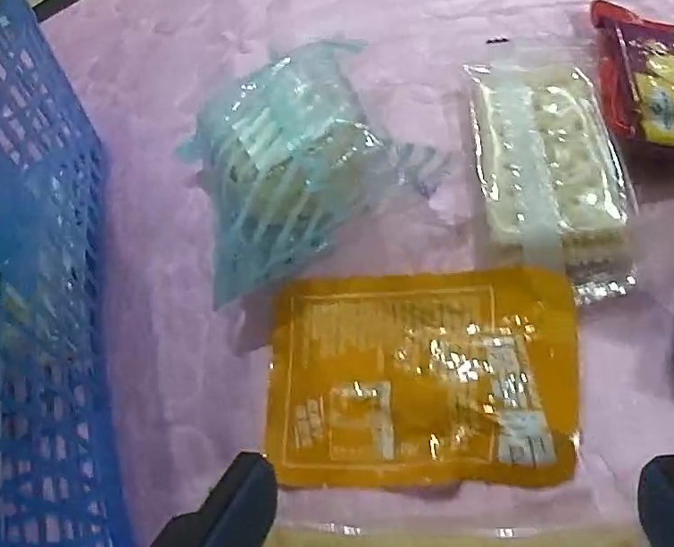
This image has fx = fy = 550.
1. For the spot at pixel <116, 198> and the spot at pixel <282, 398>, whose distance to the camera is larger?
spot at pixel <116, 198>
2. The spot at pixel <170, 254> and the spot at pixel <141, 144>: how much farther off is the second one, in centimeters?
3.6
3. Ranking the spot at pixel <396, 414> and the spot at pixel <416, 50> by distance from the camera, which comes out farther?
spot at pixel <416, 50>
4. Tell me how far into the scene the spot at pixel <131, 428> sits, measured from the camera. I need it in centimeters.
18.0
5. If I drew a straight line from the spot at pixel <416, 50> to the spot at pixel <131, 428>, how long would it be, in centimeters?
19.2
